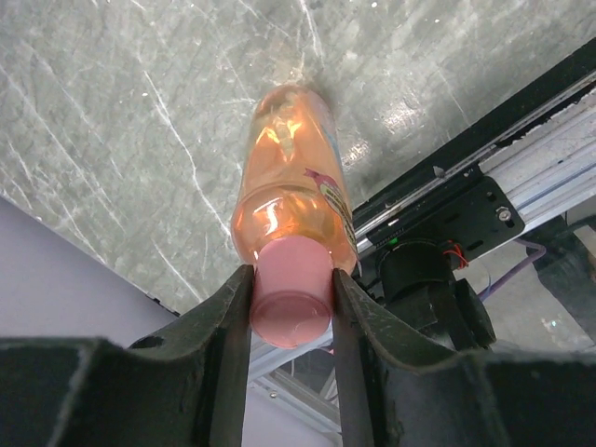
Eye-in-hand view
Compute the depth of the orange-pink bottle at pixel 290,196 in camera coordinates. (in m) 0.155
closer to camera: the spot at 279,141 or the spot at 381,189? spot at 279,141
How far off is the spot at 209,222 from whoever took this picture in m? 0.353
Work out whether the spot at 60,174 or the spot at 582,52 is the more distant one. spot at 60,174
From the camera, how far is the spot at 238,91 in m? 0.282
Measure the spot at 209,222 to the orange-pink bottle at pixel 290,196, straight line. (in m) 0.214
Please report the distance between the lens and the spot at 201,55. (in m) 0.268
